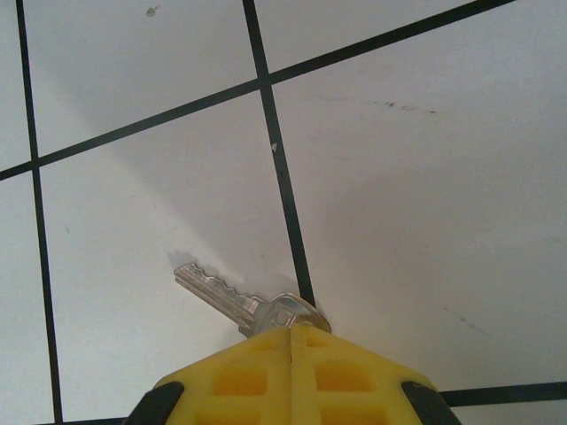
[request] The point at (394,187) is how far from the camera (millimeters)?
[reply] Around 97 mm
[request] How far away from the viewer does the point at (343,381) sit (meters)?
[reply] Around 0.072 m
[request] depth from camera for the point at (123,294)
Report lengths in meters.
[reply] Around 0.121 m
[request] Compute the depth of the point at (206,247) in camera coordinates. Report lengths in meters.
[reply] Around 0.113 m
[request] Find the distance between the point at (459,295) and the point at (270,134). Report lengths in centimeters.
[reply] Around 7.0 cm
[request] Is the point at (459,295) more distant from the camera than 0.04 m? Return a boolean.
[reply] True
